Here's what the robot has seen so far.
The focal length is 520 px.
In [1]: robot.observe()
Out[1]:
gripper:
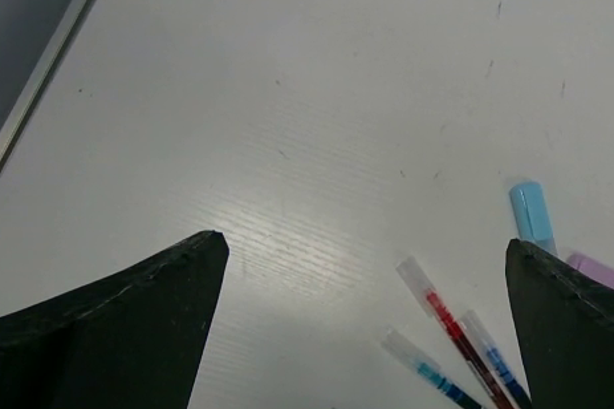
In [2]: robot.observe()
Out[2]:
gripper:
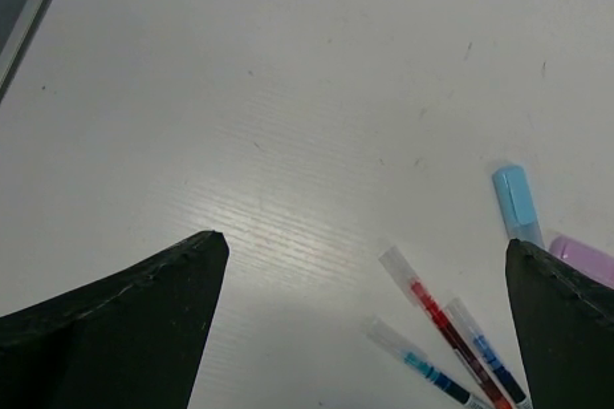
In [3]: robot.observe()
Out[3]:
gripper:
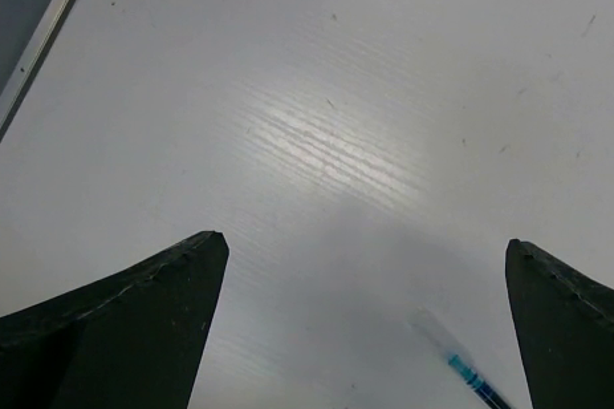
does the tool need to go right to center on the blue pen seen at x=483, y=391 Yes.
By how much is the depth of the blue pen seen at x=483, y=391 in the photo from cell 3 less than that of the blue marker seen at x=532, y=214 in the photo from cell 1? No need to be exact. 2 inches.
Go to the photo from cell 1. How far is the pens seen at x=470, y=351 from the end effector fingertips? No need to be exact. 10 inches.
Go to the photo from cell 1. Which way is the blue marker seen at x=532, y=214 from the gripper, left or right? Right.
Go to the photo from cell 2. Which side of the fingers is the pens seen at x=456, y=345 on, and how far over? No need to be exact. 2 inches right.
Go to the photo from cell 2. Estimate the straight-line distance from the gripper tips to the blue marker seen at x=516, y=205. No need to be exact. 10 inches.
